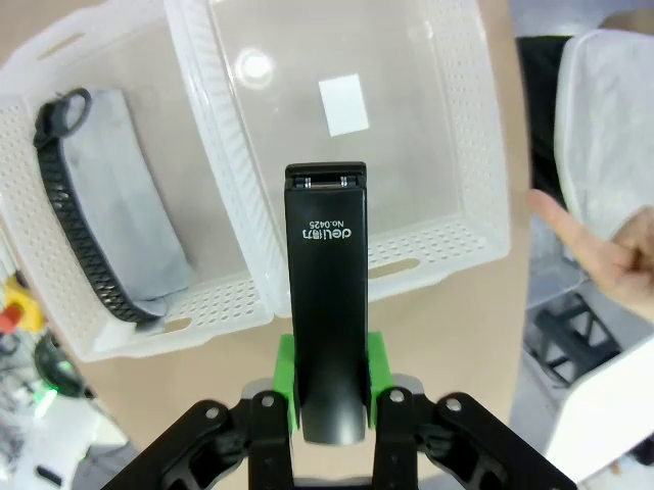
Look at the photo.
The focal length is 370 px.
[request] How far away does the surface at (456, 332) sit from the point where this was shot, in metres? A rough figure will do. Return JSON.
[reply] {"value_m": 0.43}
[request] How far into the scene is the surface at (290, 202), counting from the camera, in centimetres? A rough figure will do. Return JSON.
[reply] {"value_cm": 11}
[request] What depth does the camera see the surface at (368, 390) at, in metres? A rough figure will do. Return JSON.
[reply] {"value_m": 0.12}
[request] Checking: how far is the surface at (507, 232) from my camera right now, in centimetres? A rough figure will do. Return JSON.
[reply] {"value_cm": 30}
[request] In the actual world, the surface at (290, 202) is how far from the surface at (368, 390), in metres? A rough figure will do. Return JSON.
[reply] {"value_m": 0.07}
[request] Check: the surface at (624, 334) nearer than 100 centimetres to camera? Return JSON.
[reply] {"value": false}
